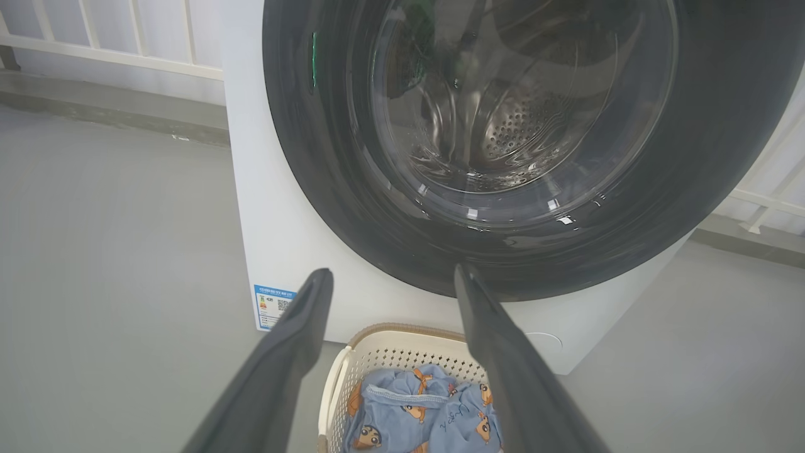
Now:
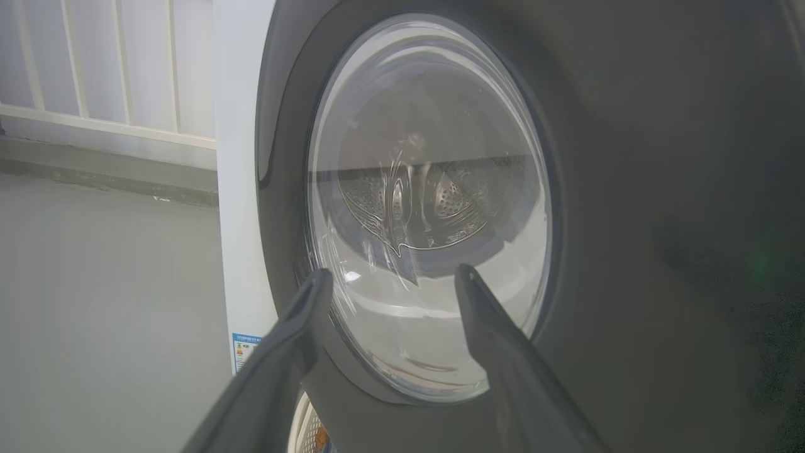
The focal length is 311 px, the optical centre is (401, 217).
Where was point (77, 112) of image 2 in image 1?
[87, 42]
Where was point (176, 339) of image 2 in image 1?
[198, 285]
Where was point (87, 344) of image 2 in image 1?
[106, 288]
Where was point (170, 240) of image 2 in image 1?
[191, 181]
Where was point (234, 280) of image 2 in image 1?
[253, 225]
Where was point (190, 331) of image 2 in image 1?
[213, 278]
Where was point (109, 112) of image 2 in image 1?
[121, 43]
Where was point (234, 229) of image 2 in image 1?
[250, 163]
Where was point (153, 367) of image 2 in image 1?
[174, 315]
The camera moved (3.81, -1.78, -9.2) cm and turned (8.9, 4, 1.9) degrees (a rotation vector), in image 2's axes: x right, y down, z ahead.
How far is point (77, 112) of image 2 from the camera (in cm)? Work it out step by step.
Match in image 1: (87, 42)
Lens distortion: too large to triangulate
Depth by eye ≈ 106.5 cm
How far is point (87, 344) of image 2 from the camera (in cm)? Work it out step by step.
Match in image 1: (106, 288)
Lens distortion: too large to triangulate
Depth by eye ≈ 58.6 cm
